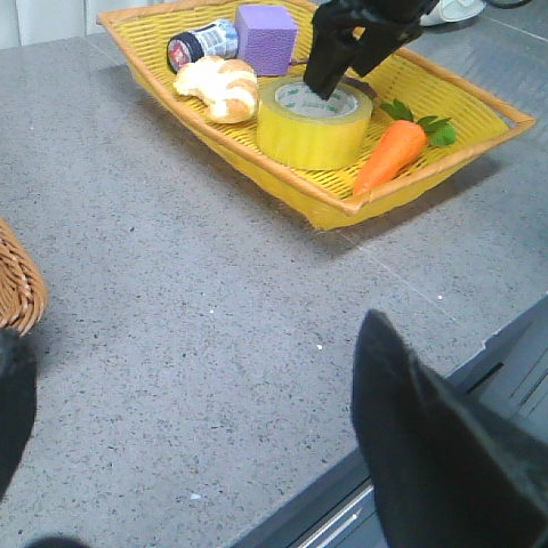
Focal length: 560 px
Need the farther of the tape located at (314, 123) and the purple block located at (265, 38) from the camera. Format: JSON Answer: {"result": "purple block"}
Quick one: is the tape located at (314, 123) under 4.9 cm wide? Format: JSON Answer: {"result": false}
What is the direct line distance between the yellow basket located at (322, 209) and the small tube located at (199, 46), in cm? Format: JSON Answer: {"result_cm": 29.9}
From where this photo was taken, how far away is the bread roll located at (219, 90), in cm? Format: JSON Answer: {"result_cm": 58.0}
